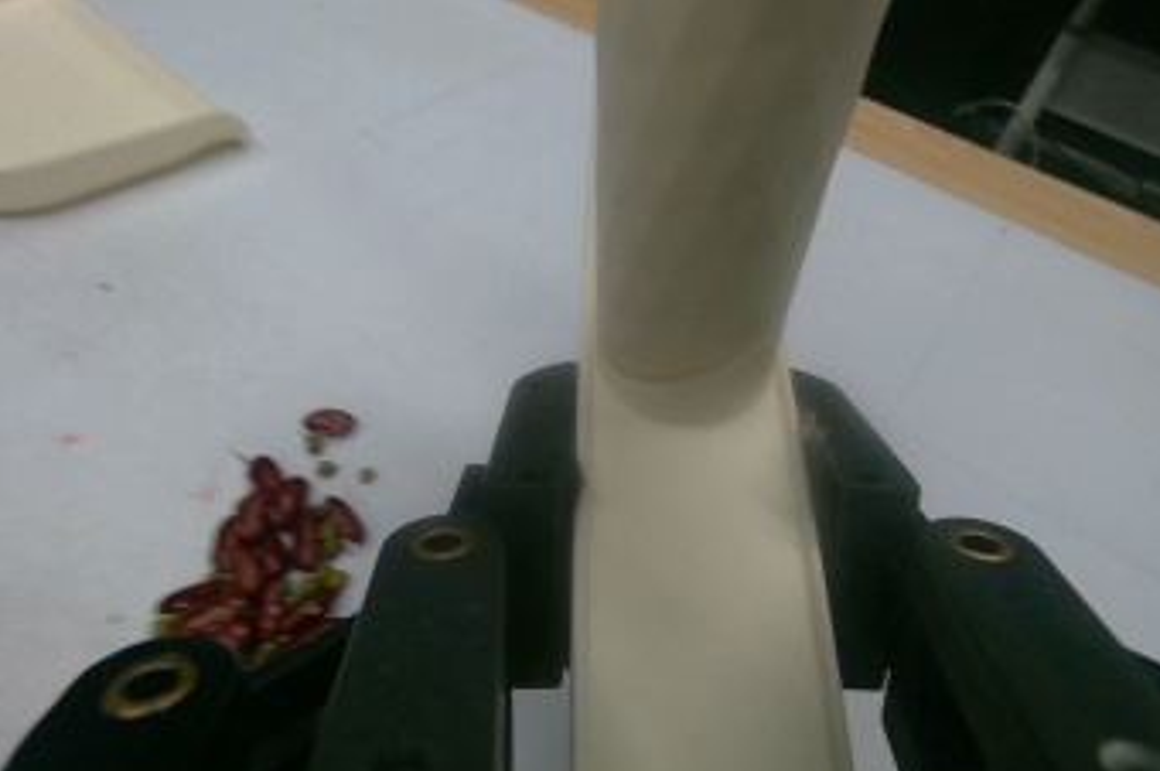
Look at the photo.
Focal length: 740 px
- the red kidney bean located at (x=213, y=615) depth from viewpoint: 6.8 inches.
